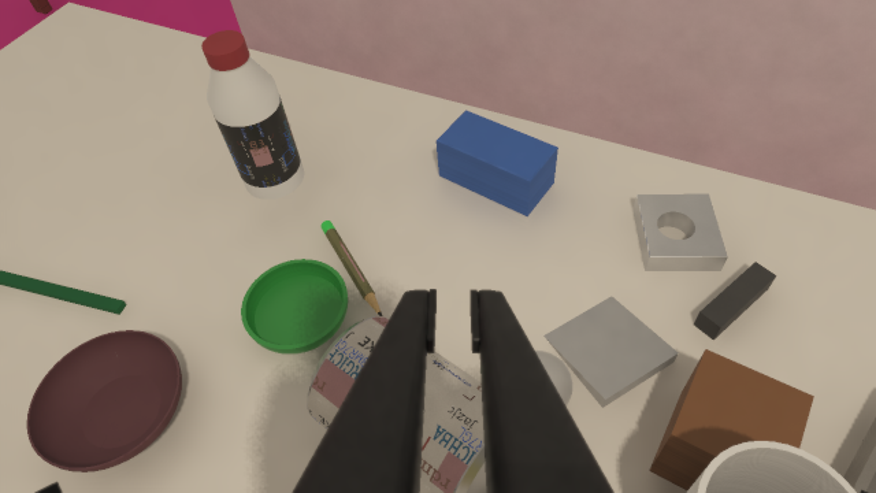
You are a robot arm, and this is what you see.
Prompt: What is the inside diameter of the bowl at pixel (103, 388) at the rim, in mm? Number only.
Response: 92

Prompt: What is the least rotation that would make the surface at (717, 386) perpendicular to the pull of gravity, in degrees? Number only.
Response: 0

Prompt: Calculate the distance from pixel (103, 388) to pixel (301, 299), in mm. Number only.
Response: 145

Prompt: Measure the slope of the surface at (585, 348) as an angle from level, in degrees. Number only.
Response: 11

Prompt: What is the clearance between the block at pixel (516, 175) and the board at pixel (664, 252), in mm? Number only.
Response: 67

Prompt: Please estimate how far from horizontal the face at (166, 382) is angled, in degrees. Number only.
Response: 32

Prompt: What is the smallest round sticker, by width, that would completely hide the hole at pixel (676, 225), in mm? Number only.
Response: 27

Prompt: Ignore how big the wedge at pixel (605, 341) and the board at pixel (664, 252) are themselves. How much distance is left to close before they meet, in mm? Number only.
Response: 34

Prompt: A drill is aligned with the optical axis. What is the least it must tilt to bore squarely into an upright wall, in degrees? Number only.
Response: 52

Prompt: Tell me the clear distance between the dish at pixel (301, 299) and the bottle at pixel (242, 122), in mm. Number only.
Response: 82

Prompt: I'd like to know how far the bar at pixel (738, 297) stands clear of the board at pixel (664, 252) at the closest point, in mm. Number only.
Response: 15

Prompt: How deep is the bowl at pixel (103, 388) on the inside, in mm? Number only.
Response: 24

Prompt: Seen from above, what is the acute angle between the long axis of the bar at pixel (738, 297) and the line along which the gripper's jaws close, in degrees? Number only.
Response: 40

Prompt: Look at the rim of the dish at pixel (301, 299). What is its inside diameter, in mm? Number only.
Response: 70

